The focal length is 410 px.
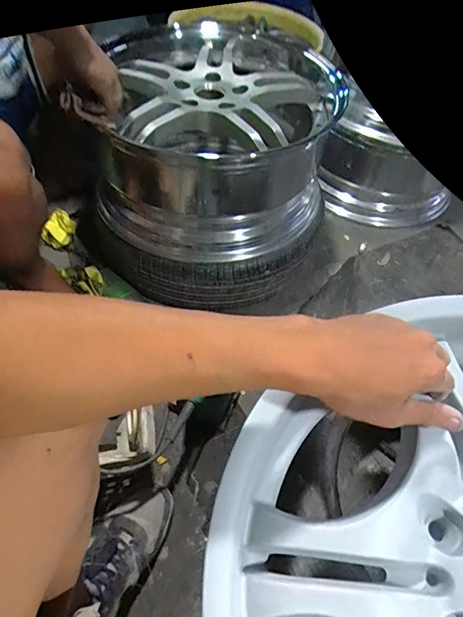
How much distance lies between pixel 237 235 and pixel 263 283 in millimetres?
114

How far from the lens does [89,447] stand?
0.280 meters

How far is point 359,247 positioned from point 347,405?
0.843 metres

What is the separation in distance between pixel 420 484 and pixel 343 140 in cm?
90.5

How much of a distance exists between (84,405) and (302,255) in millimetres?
694

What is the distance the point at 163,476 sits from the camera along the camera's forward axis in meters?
0.681

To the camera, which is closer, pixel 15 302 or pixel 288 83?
pixel 15 302

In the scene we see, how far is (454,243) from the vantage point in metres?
1.107

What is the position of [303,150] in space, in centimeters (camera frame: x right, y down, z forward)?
(12.7, -27.9, 72.6)

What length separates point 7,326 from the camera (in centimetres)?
21.0

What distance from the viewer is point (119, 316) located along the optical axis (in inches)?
9.61

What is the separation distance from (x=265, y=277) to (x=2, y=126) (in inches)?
20.11

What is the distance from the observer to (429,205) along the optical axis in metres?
1.154

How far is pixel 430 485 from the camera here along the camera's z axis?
1.075 ft

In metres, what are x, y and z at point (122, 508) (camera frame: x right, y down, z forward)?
(-0.162, 0.297, 0.612)

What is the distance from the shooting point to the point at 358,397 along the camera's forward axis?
0.927 ft

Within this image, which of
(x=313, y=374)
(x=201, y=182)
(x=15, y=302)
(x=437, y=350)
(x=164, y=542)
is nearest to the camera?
(x=15, y=302)

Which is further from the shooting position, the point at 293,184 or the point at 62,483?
the point at 293,184

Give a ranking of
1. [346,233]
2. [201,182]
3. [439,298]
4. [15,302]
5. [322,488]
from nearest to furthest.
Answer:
[15,302] < [439,298] < [322,488] < [201,182] < [346,233]

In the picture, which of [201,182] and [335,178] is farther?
[335,178]

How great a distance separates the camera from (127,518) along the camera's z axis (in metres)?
0.595

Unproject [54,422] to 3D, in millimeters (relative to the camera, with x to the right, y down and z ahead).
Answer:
(-98, 63, 228)

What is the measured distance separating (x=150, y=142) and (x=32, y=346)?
558 millimetres
